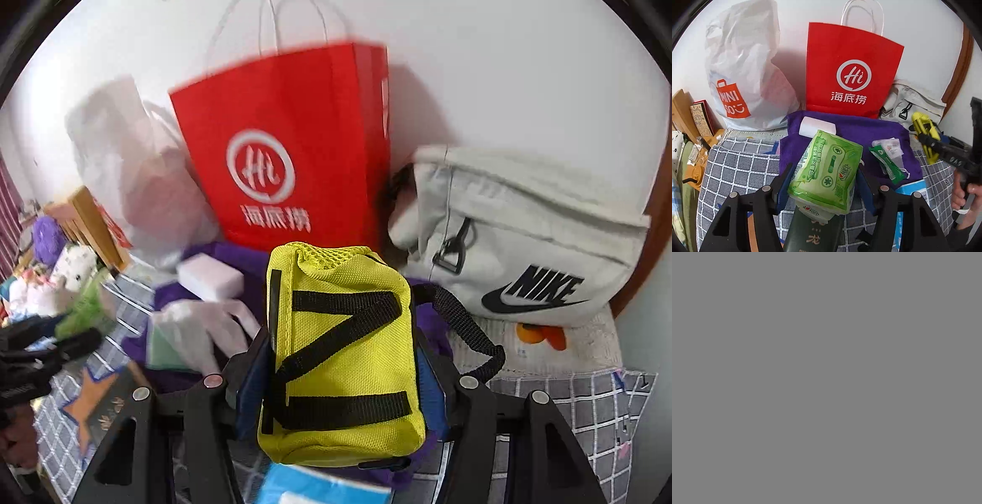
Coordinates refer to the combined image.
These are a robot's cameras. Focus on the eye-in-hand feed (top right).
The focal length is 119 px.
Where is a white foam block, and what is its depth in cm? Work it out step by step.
Pixel: (817, 126)
Opposite edges: (800, 125), (835, 134)
Apparent size = √((835 - 800)² + (134 - 125)²) = 36 px
Actual size ≈ 8.1 cm
Depth = focal length · actual size / apparent size = 119 · 8.1 / 36 = 26.8 cm
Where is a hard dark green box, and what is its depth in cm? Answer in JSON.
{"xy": [811, 233], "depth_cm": 12.8}
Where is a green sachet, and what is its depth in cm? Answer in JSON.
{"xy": [887, 164], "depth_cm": 25.9}
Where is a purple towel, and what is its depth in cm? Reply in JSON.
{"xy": [866, 130], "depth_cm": 34.8}
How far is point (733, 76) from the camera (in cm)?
14.9
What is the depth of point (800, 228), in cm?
13.1
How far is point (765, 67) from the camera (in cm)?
16.8
